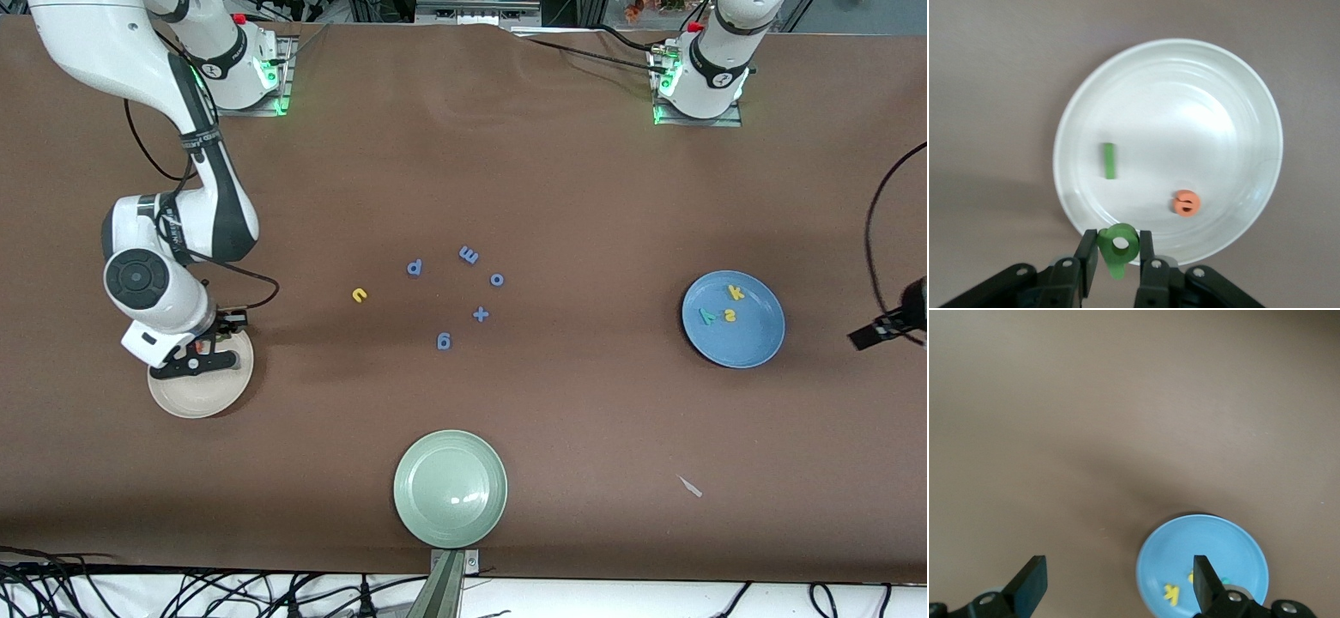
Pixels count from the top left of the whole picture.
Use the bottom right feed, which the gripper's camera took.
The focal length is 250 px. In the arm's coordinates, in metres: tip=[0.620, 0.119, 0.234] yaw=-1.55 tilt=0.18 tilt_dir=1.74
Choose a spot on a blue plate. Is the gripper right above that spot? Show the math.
Blue plate: at (1204, 537)
Going straight down, the gripper lands at: (1156, 487)
Gap right in the image ≈ 0.076 m
Gap up in the image ≈ -0.079 m
Image right, in the arm's axes = (cos(yaw), sin(yaw)) = (cos(-1.55), sin(-1.55)) = (0.021, -1.000)
Image up, in the arm's axes = (-sin(yaw), cos(yaw)) = (1.000, 0.021)
Move = gap right · image right + gap up · image up = 0.076 · (0.021, -1.000) + (-0.079) · (1.000, 0.021) = (-0.077, -0.078) m
New position = tip + move = (0.620, 0.119) + (-0.077, -0.078) = (0.543, 0.041) m
Distance to move = √((-0.077)² + (-0.078)²) = 0.110 m
Lined up (within 0.02 m)? 0.110 ≥ 0.02, so no
